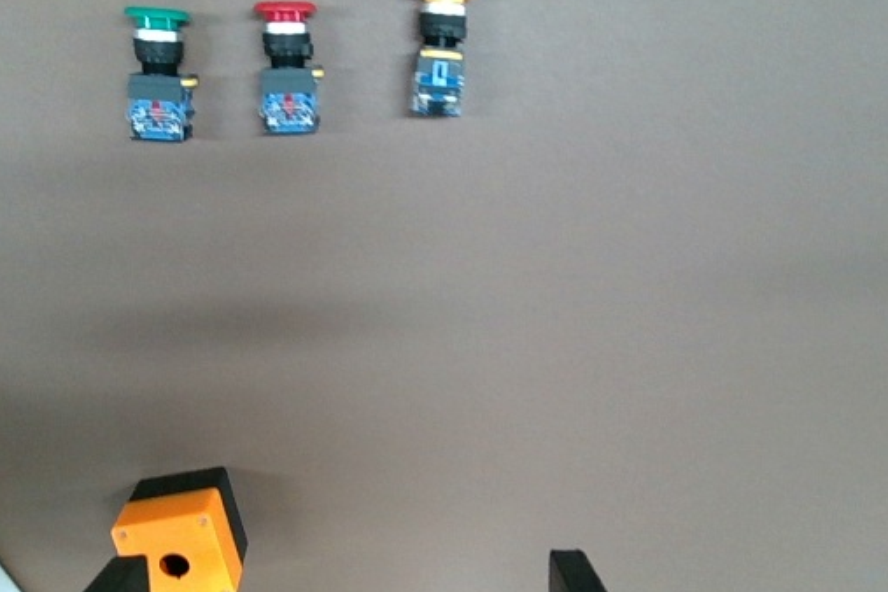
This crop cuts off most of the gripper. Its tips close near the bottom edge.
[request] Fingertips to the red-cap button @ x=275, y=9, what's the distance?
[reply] About 34.3 centimetres straight-line.
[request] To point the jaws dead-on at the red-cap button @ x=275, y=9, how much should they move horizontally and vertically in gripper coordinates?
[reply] Move the gripper 5.7 centimetres to the left and 21.3 centimetres up.
